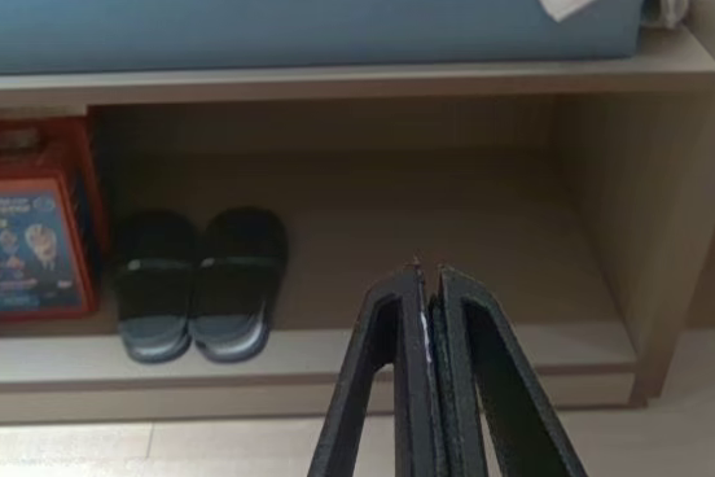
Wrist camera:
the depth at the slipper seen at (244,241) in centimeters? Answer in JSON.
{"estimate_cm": 109.2}
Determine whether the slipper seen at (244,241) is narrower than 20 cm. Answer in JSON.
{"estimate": true}
